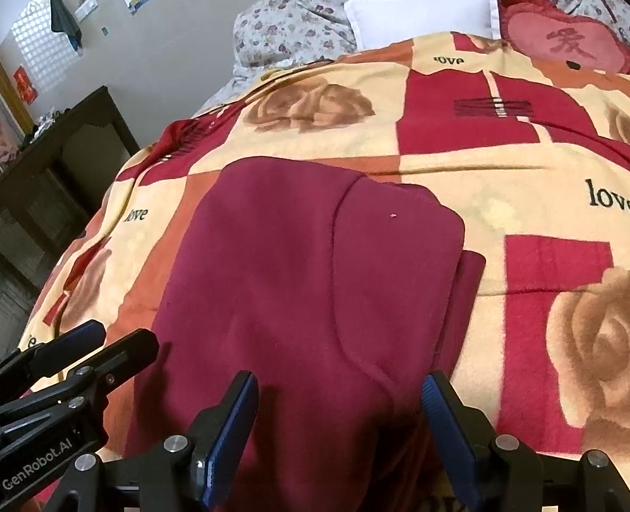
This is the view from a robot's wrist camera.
Please report the distance between the lens and the point at (244, 155).
(1) 6.3 inches
(2) 9.5 inches
(3) 4.2 inches
(4) 14.4 inches
Answer:
(4)
Which is nearer to us in this shot, the point at (236, 402) or the point at (400, 24)?
(1) the point at (400, 24)
(2) the point at (236, 402)
Answer:
(2)
camera to the point at (540, 248) longer than camera to the point at (339, 364)?
(1) Yes
(2) No
Answer:
(1)
Could you check which is nearer to the camera, the point at (119, 330) or the point at (317, 481)?
(1) the point at (317, 481)
(2) the point at (119, 330)
Answer:
(1)
The point at (540, 248) is how far from the point at (119, 330)?
(1) 25.6 inches
(2) 78.7 inches
(3) 44.9 inches
(4) 14.6 inches
Answer:
(4)
